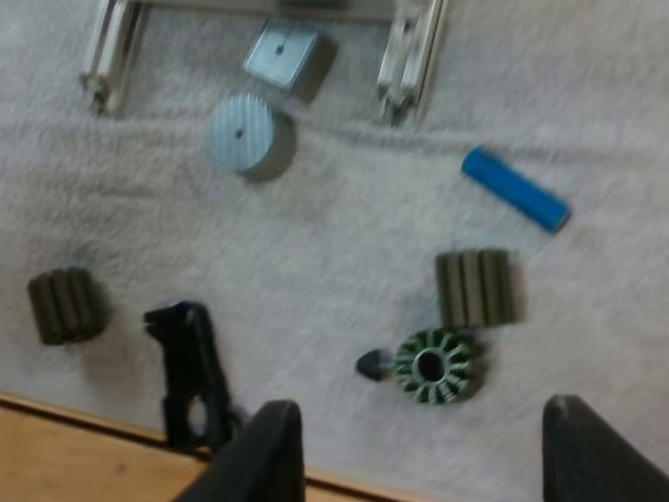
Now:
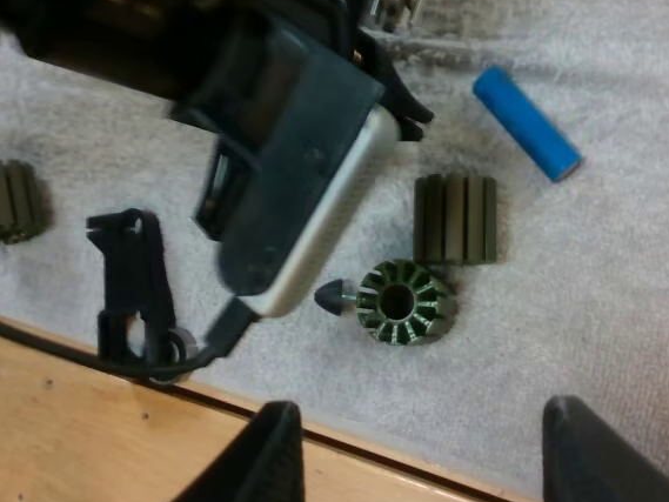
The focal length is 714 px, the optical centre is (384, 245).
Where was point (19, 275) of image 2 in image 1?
[84, 372]
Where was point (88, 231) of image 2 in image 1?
[146, 325]
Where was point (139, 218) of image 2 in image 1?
[190, 309]
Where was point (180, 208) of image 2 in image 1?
[226, 297]
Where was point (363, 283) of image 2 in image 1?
[399, 352]
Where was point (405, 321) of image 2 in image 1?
[440, 383]
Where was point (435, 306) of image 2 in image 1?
[466, 367]
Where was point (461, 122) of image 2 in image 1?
[466, 201]
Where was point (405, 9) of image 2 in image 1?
[409, 108]
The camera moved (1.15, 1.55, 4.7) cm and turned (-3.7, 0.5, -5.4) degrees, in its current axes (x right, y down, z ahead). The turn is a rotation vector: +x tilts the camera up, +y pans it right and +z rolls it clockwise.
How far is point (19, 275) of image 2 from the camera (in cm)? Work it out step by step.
Same point in image 1: (84, 372)
Lens distortion: small
Corrected for the turn = (84, 372) rotated by (3.7, -0.5, 5.4) degrees = (71, 297)
Parallax in x = 71 − 19 = 52 px
Pixels from centre = 71 − 384 = -313 px
Depth = (focal length × move right − pixels from centre × move ahead) / parallax = (714 × 1.15 − (-313) × 4.7) / 52 = (821.1 − (-1471.1)) / 52 = 2292.2 / 52 = 44.1 cm
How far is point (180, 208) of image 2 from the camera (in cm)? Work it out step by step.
Same point in image 1: (226, 297)
Lens distortion: small
Corrected for the turn = (226, 297) rotated by (3.7, -0.5, 5.4) degrees = (218, 236)
Parallax in x = 218 − 180 = 38 px
Pixels from centre = 218 − 384 = -166 px
Depth = (focal length × move right − pixels from centre × move ahead) / parallax = (714 × 1.15 − (-166) × 4.7) / 38 = (821.1 − (-780.2)) / 38 = 1601.3 / 38 = 42.1 cm
